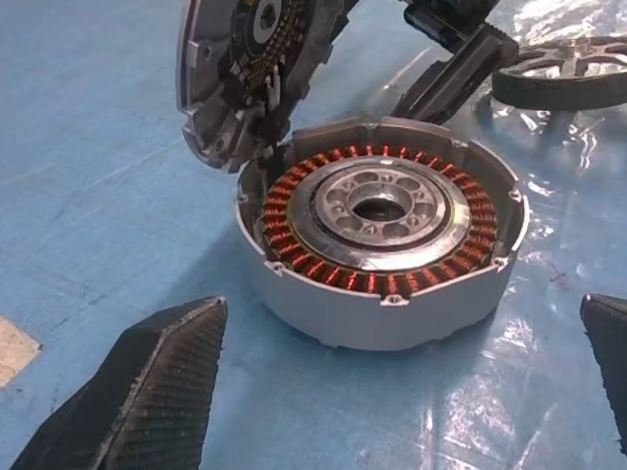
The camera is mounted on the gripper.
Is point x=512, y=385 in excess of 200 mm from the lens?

no

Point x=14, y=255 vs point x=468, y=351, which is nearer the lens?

point x=468, y=351

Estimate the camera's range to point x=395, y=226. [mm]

164

